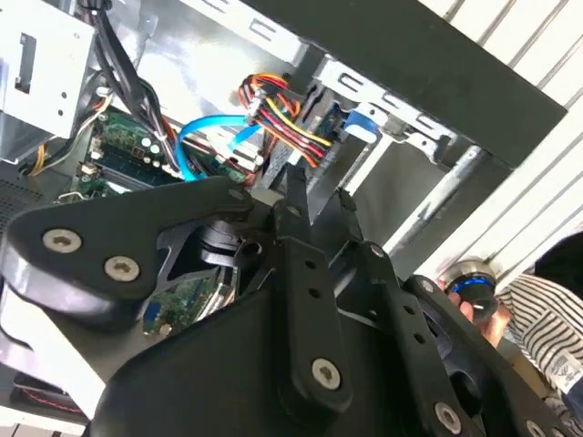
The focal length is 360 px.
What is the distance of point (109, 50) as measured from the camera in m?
0.20

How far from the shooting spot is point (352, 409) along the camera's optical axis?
0.218ft

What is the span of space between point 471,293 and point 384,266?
38.6cm

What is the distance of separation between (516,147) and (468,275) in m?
0.31

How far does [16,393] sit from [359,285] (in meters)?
0.37

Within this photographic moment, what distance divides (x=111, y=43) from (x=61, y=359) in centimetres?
18.9

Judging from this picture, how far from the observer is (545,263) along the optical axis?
71.2cm

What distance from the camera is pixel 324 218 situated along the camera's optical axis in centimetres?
14.4

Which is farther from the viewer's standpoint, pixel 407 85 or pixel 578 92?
pixel 578 92

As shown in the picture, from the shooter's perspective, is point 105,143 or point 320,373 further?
point 105,143

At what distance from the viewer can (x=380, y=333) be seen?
9.0 centimetres

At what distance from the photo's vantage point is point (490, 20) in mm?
315

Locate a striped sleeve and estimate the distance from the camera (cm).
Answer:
(547, 319), 67.5 cm

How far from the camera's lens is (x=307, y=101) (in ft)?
0.81

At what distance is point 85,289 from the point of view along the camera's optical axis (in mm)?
62

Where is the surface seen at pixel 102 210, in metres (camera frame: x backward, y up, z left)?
(-0.079, 0.001, 0.041)

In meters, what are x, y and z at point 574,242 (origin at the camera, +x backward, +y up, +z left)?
(-0.682, -0.049, -0.544)

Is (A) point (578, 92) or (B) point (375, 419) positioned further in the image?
(A) point (578, 92)
